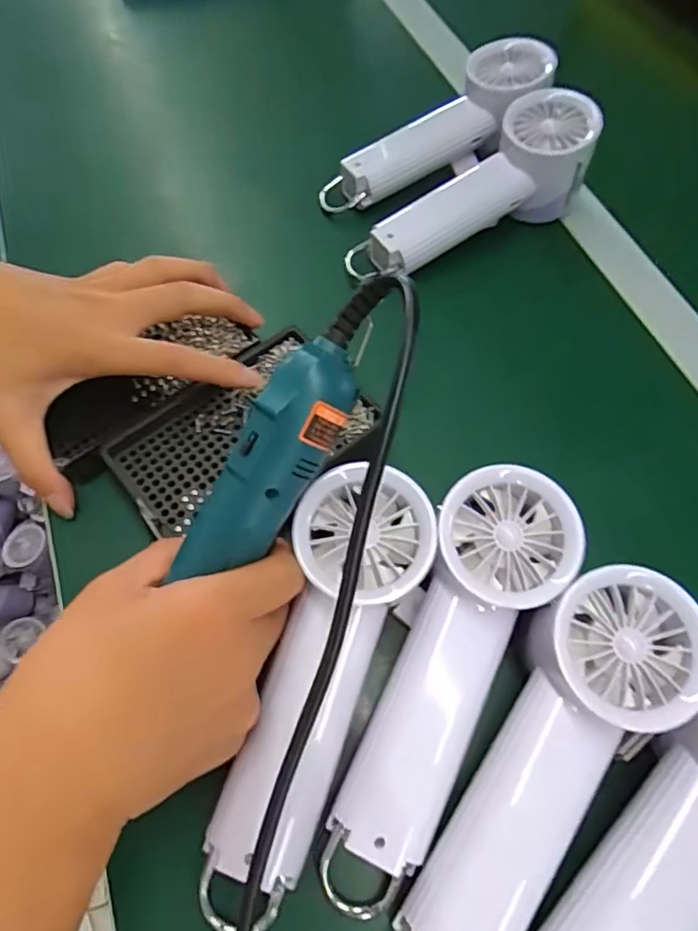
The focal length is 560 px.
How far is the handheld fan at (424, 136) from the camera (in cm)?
40.9
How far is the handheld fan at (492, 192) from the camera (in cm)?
38.7
